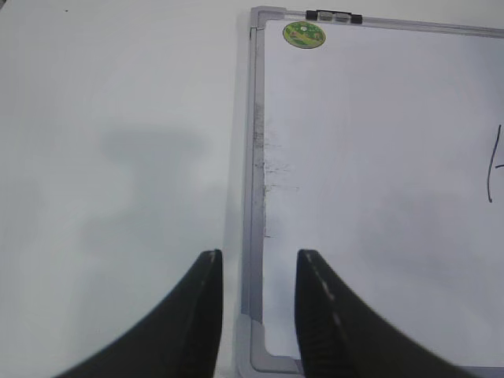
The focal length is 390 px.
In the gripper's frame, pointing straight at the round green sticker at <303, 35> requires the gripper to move up.
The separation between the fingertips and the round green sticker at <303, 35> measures 0.44m.
